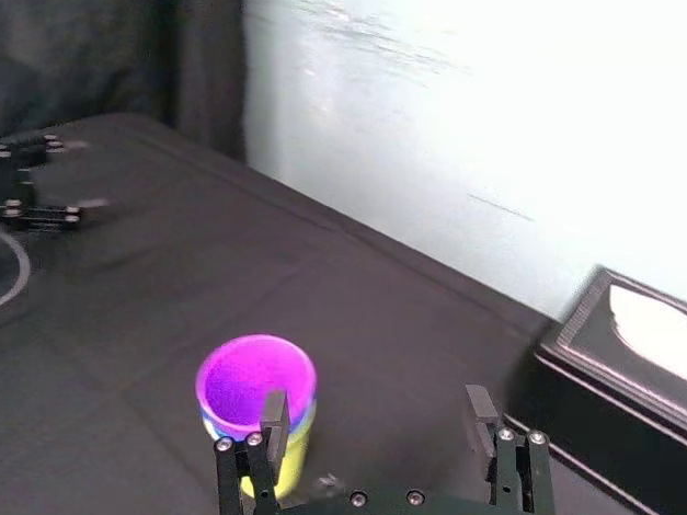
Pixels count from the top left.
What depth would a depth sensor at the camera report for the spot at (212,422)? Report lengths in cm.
23.8 cm
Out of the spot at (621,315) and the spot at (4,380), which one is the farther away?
the spot at (4,380)
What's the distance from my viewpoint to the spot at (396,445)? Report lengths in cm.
32.5 cm
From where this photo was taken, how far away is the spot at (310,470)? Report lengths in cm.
30.7 cm
